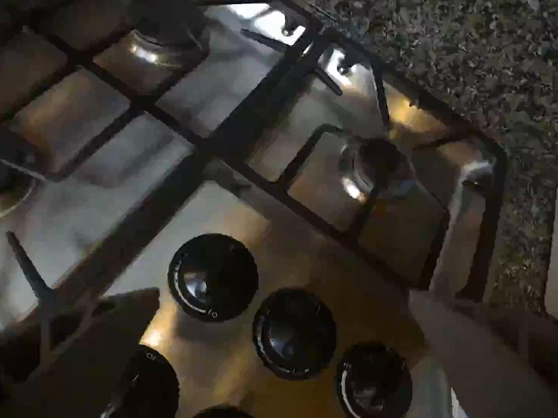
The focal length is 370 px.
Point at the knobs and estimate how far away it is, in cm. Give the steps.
Location: (294, 333)
Edges: (294, 287), (294, 380)
Span in the image = 380 - 287 = 93 px
Actual span ≈ 6.8 cm
Distance = focal length * actual span / span in the image = 370 * 6.8 / 93 = 27.1 cm
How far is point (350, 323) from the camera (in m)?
0.298
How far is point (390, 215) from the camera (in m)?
0.352
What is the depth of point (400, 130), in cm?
40.8
